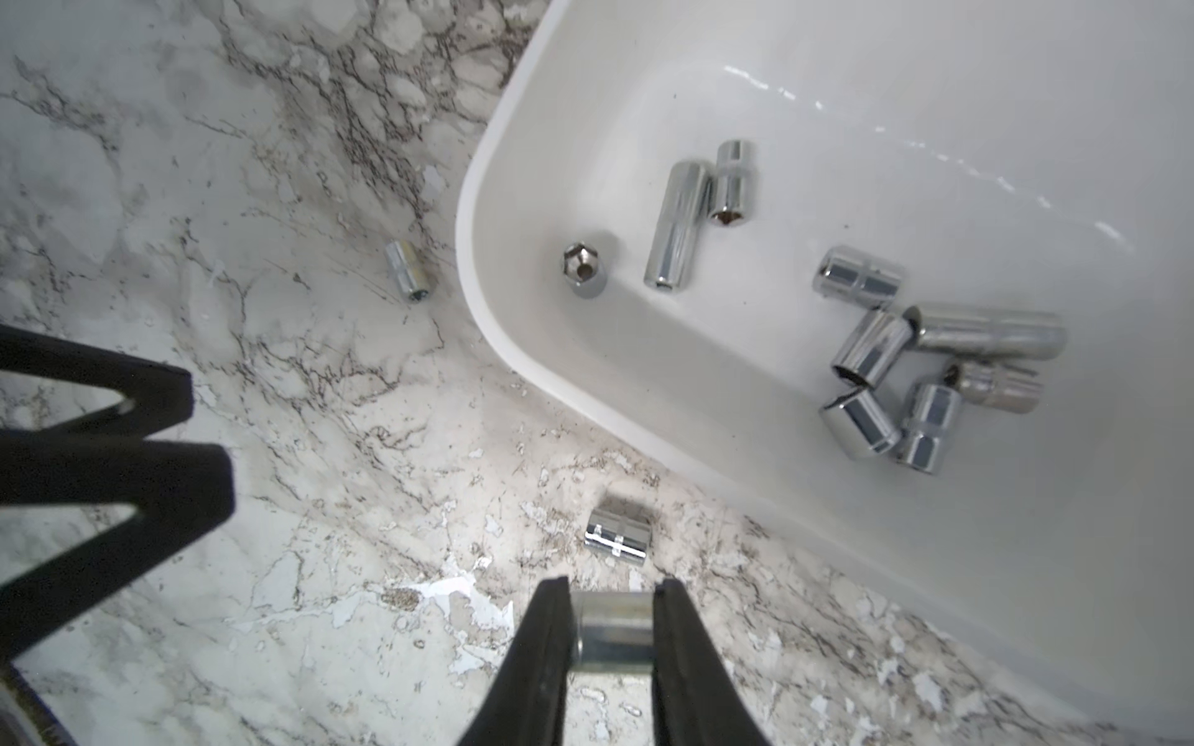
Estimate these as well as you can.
Operator: What's the biggest dimension of the long chromed steel socket @ <984, 332>?
a: 11 centimetres
b: 6 centimetres
Robot: b
Operator: What gripper opening do I need for the long chromed steel socket @ <984, 332>? Roughly is fine.
Robot: 2 centimetres
Operator: Find the real distance, not the image one, between the chrome socket @ <992, 384> and the long chromed steel socket @ <984, 332>.
a: 2 centimetres
b: 3 centimetres
Robot: a
Operator: Depth to the chrome socket @ <992, 384>, please.
a: 9 centimetres
b: 15 centimetres
c: 6 centimetres
Robot: b
